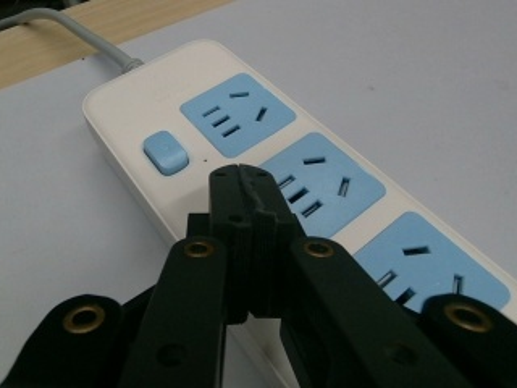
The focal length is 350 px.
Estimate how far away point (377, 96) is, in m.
0.18
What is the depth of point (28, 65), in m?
0.24
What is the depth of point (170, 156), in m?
0.12
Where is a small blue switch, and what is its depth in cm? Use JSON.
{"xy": [165, 152], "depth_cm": 12.5}
